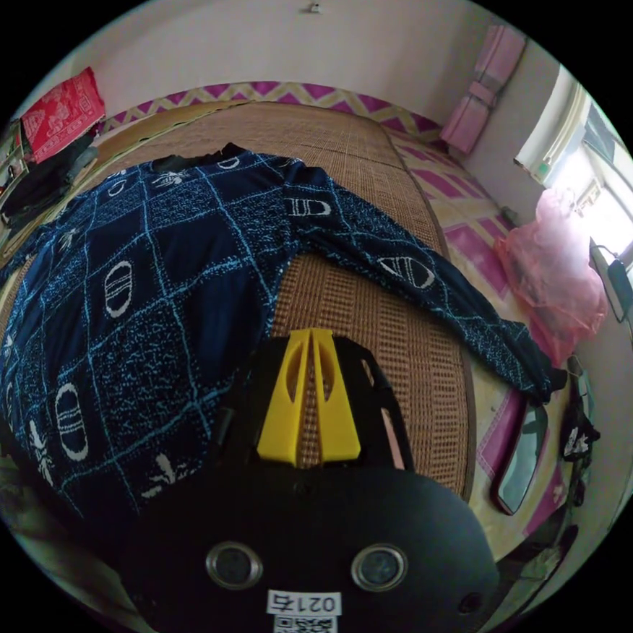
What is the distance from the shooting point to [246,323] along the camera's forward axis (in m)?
0.222

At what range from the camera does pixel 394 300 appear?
0.898 feet

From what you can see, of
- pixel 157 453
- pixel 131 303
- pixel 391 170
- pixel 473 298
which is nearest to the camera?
pixel 157 453

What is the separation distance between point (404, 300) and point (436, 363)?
9.9 cm

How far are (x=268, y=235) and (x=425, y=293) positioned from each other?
0.247 meters

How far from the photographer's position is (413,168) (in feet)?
1.801

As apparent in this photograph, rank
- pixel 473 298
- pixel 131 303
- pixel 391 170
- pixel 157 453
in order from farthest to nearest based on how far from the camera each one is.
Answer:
1. pixel 391 170
2. pixel 473 298
3. pixel 131 303
4. pixel 157 453

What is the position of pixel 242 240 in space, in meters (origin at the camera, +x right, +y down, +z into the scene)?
(-0.105, -0.109, 0.270)

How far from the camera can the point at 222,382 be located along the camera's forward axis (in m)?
0.189

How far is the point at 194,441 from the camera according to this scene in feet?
0.510

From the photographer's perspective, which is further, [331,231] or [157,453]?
[331,231]

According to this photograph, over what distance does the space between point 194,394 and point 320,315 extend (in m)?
0.168

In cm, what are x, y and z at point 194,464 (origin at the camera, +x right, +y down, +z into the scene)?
(-12.0, 14.2, 14.4)

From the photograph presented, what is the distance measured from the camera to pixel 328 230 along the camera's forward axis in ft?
0.997

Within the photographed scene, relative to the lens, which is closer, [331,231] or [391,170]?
[331,231]

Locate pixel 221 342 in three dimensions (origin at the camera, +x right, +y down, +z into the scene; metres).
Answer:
(-0.105, 0.027, 0.208)

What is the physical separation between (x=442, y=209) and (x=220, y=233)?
51.4 centimetres

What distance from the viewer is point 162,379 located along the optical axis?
178mm

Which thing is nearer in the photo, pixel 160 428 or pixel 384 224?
pixel 160 428

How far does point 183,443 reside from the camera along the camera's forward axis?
6.02 inches

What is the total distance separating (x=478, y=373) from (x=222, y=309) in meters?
0.369

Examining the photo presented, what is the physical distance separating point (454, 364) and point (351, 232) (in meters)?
0.253

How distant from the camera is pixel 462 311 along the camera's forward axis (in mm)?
279
